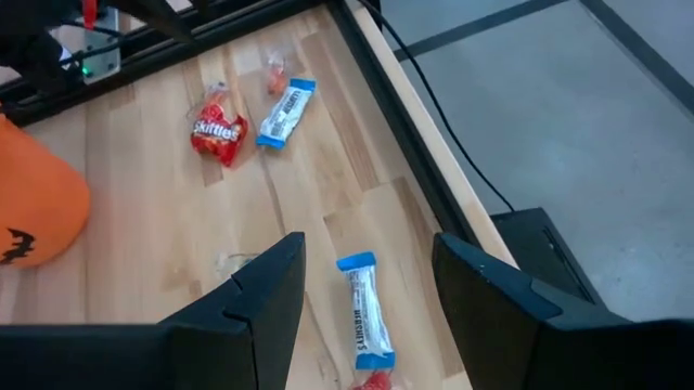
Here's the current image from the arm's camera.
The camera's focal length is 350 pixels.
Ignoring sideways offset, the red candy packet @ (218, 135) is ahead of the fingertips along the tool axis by 27cm.
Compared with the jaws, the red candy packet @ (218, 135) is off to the left.
